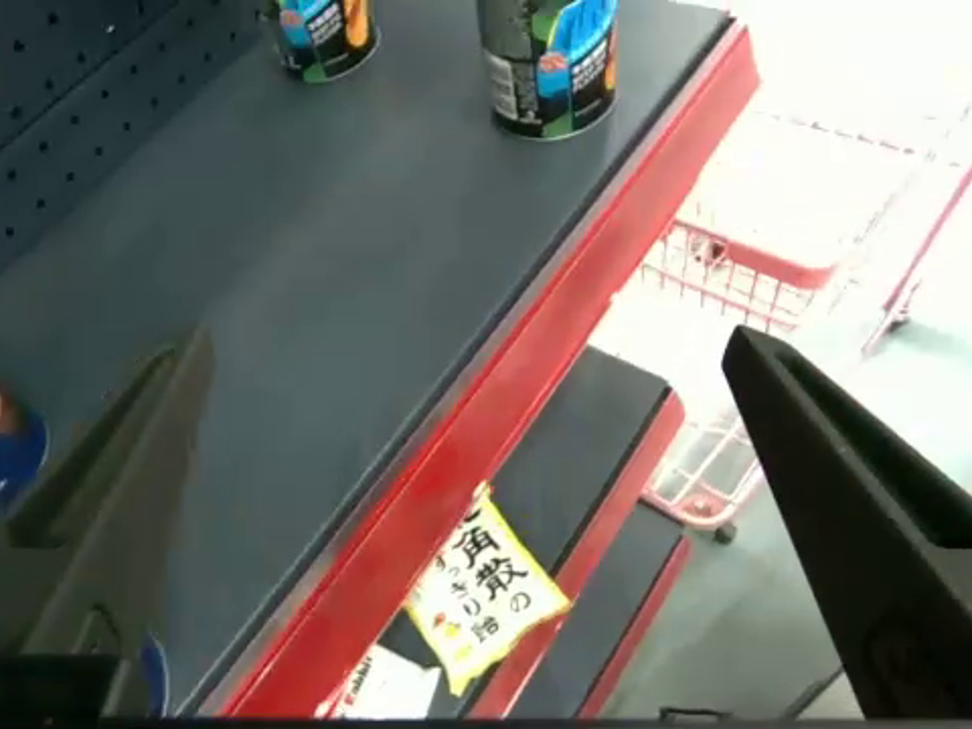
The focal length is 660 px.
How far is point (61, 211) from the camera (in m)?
0.42
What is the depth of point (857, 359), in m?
1.23
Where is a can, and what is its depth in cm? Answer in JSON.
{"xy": [549, 39], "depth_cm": 30.4}
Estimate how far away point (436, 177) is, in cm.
34.6
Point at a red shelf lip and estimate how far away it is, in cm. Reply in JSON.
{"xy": [333, 616], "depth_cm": 25.4}
